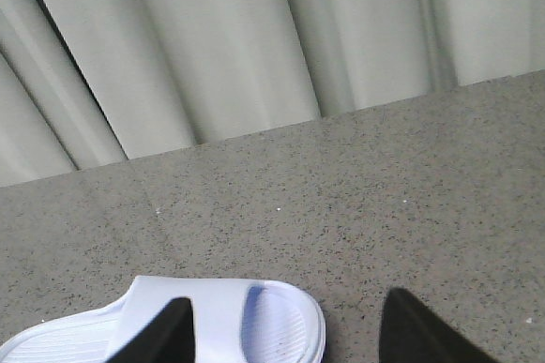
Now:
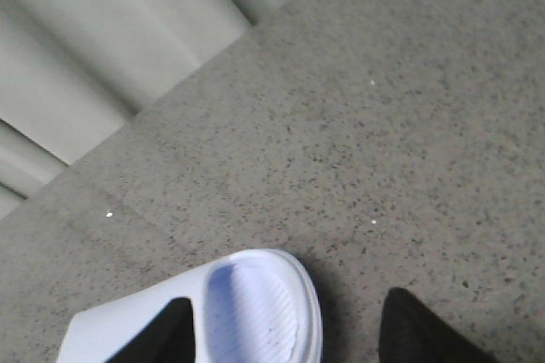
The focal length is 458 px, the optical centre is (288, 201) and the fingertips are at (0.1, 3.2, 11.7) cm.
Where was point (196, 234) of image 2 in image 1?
[231, 255]
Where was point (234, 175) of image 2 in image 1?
[275, 224]
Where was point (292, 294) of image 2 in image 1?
[307, 324]
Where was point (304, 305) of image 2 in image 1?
[316, 334]
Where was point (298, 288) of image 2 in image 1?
[313, 322]
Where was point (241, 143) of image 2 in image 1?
[288, 203]
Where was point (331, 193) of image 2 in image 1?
[350, 268]
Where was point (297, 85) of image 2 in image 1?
[346, 178]
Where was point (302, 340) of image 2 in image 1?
[307, 356]
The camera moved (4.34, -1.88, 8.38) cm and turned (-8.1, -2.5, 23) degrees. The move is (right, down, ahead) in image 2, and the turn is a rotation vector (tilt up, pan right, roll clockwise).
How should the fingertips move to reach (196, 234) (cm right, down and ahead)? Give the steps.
In image 1: (231, 255)
Lens distortion: small
With the camera's turn undone = (231, 255) rotated by (8.1, 2.5, -23) degrees = (264, 205)
Shift in x = 264 − 196 = 68 px
Pixels from centre = 264 − 288 = -24 px
Depth = (focal length × move right − pixels from centre × move ahead) ÷ shift = (458 × 4.34 − (-24) × 8.38) ÷ 68 = (1987.72 − (-201.12)) ÷ 68 = 2188.84 ÷ 68 = 32.2 cm
Right of the camera = (x − centre x) × depth ÷ focal length = (196 − 288) × 32.2 ÷ 458 = -6.5 cm
Down from the camera = (y − centre y) × depth ÷ focal length = (234 − 201) × 32.2 ÷ 458 = 2.3 cm
From the fingertips = (right, down, depth) − fingertips = (-6.5, 2.3, 32.2) − (0.1, 3.2, 11.7) = (-6.6, -0.9, 20.5) cm
Is that point where the fingertips would close? no
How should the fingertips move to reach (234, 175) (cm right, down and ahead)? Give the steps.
In image 1: (275, 224)
Lens distortion: small
With the camera's turn undone = (275, 224) rotated by (8.1, 2.5, -23) degrees = (292, 160)
Shift in x = 292 − 234 = 58 px
Pixels from centre = 292 − 288 = 4 px
Depth = (focal length × move right − pixels from centre × move ahead) ÷ shift = (458 × 4.34 − 4 × 8.38) ÷ 58 = (1987.72 − 33.52) ÷ 58 = 1954.2 ÷ 58 = 33.7 cm
Right of the camera = (x − centre x) × depth ÷ focal length = (234 − 288) × 33.7 ÷ 458 = -4.0 cm
Down from the camera = (y − centre y) × depth ÷ focal length = (175 − 201) × 33.7 ÷ 458 = -1.9 cm
From the fingertips = (right, down, depth) − fingertips = (-4.0, -1.9, 33.7) − (0.1, 3.2, 11.7) = (-4.1, -5.1, 22.0) cm
Is that point where the fingertips would close? no
